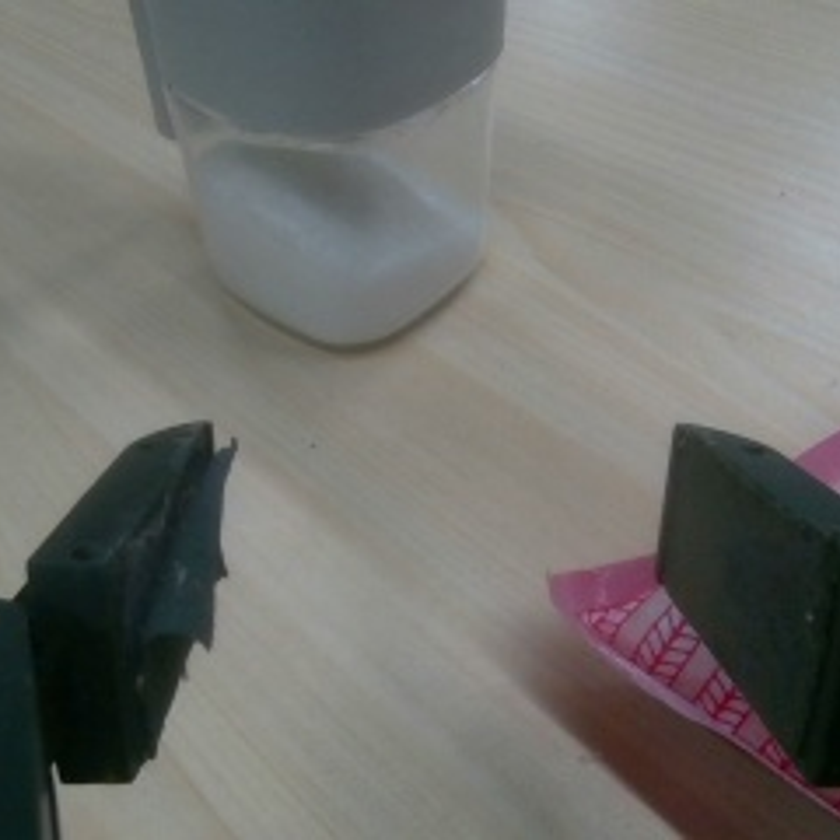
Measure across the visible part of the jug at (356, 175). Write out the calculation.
Actual size ≈ 8.3 cm
Endpoints: (187, 175), (488, 175)
Size in pixels = 488 - 187 = 301 px
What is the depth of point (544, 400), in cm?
20.4
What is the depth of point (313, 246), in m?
0.194
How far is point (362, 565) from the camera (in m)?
0.176
